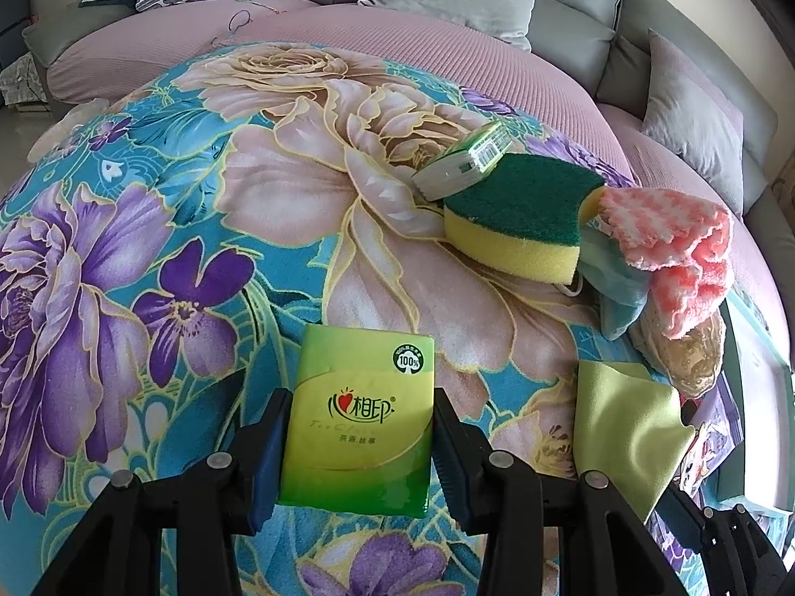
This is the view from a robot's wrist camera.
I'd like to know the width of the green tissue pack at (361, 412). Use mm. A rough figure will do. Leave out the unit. 45
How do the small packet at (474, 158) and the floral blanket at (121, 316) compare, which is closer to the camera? floral blanket
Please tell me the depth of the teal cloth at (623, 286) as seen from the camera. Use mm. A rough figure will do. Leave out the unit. 138
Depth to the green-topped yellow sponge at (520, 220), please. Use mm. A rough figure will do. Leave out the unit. 145
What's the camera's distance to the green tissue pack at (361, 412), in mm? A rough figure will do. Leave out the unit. 102
